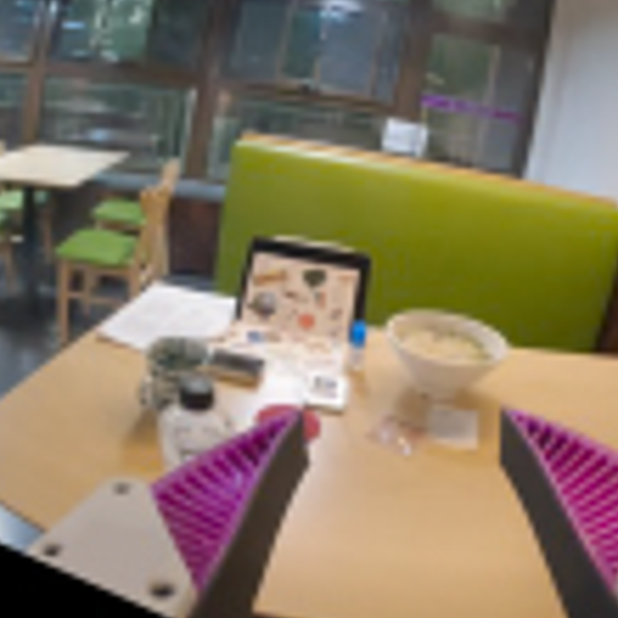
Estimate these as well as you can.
depth from camera for the wooden table at (412, 536)

around 19.2 inches

Need depth of the green bench seat at (429, 227) from the camera.

around 57.4 inches

Which is nearer to us in this shot, the pale translucent container at (446, 373) or the standing sign card at (300, 294)?

the pale translucent container

Give me the depth of the white sheet at (165, 317).

around 36.5 inches

For the spot at (143, 345) and the small dark cup at (188, 384), which is farther from the camera?

the spot at (143, 345)

Quick one: depth of the spot at (14, 238)?

around 95.8 inches

the spot at (19, 278) further than 200 inches from cam

no

